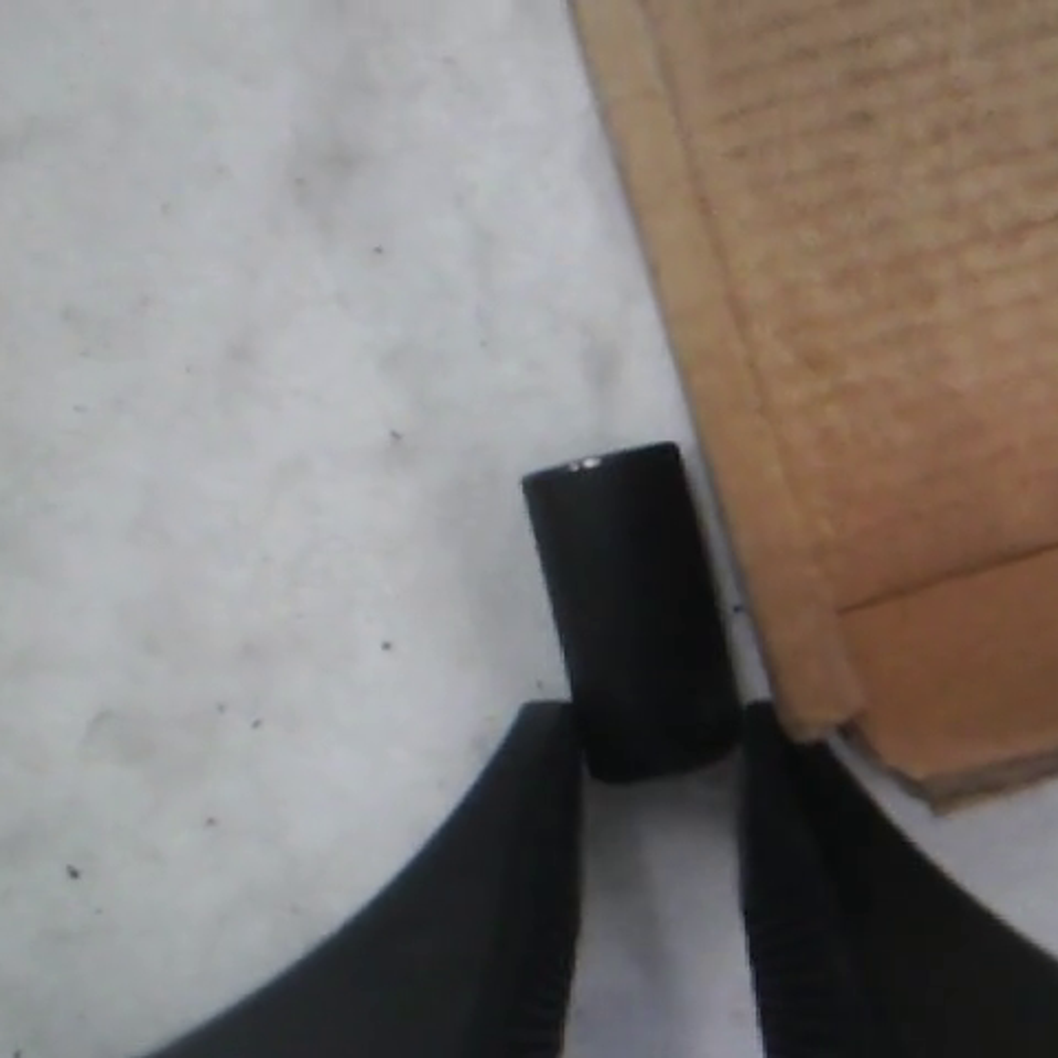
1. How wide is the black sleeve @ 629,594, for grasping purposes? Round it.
2 cm.
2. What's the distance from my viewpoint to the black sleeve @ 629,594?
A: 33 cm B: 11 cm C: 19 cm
B
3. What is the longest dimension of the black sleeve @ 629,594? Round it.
3 cm.
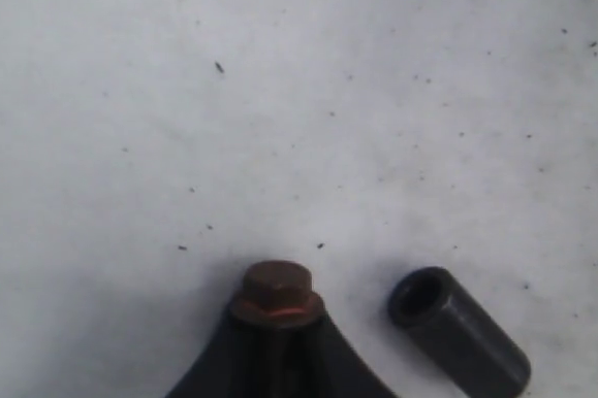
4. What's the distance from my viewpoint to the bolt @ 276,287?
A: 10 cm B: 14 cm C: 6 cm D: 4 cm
A
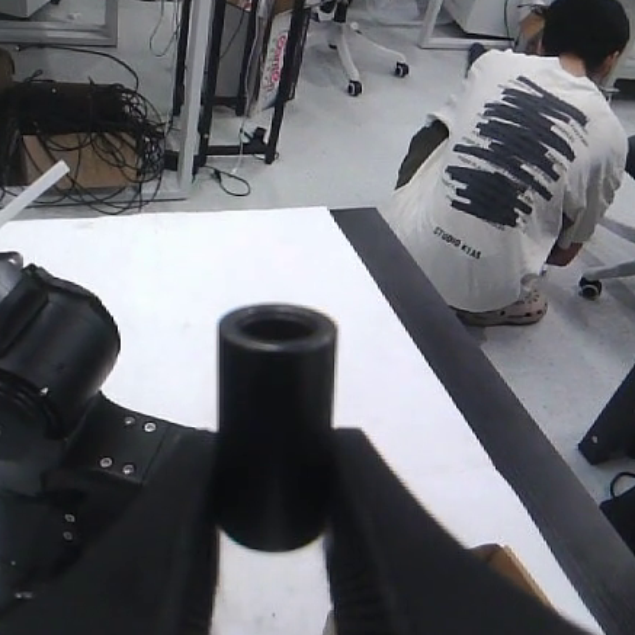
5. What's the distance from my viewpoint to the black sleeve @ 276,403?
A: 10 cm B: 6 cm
A
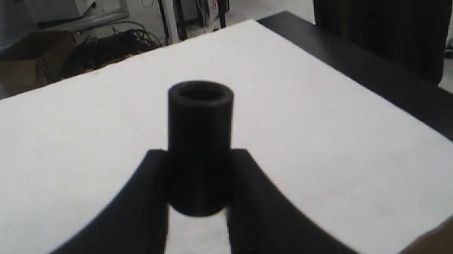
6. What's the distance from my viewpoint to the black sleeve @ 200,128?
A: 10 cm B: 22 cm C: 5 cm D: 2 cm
A
